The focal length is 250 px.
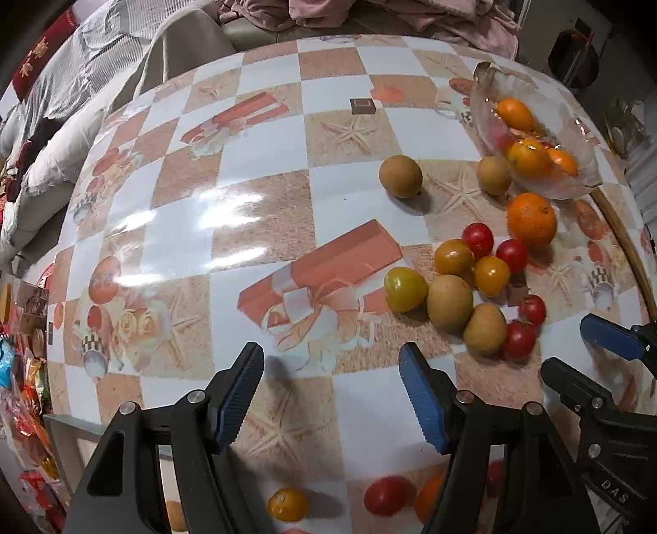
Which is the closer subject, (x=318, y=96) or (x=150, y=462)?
(x=150, y=462)

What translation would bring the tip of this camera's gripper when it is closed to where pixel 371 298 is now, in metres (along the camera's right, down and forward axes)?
(0.021, -0.026, 0.000)

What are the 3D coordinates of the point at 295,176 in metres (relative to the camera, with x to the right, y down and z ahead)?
(-0.023, -0.067, 0.153)

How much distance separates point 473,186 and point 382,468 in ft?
0.602

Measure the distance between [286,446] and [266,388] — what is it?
1.36 inches

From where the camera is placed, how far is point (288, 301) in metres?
0.133

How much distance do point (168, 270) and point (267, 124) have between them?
5.28 inches

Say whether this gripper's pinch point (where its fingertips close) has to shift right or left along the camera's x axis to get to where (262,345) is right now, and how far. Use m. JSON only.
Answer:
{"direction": "left", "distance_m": 0.036}

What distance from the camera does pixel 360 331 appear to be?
126mm

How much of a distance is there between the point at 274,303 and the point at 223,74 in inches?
10.83

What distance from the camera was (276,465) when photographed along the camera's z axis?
110 mm

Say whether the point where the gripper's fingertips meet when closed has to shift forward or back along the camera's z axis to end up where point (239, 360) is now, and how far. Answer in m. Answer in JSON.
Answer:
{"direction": "back", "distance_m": 0.032}

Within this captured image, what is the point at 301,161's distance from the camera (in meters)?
0.157

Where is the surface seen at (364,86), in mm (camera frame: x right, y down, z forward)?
(30, -174, 178)

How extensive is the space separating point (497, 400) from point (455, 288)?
0.075m

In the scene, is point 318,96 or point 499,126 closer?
point 499,126

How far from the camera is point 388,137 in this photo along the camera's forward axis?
15.9 cm

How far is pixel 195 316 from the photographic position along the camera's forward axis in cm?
13.4

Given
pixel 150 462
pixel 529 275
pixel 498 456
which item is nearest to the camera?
pixel 150 462

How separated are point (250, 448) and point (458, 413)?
0.109 metres

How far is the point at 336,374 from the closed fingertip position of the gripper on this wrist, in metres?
0.016

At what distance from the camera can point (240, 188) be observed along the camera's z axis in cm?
15.4

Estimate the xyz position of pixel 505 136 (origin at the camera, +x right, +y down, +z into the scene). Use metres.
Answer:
(0.109, -0.091, 0.112)

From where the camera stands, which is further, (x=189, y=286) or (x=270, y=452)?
(x=189, y=286)

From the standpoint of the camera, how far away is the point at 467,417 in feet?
0.205

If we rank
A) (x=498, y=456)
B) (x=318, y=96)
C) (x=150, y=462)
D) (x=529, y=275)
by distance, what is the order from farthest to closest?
(x=318, y=96), (x=529, y=275), (x=498, y=456), (x=150, y=462)

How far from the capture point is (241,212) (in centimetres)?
14.9
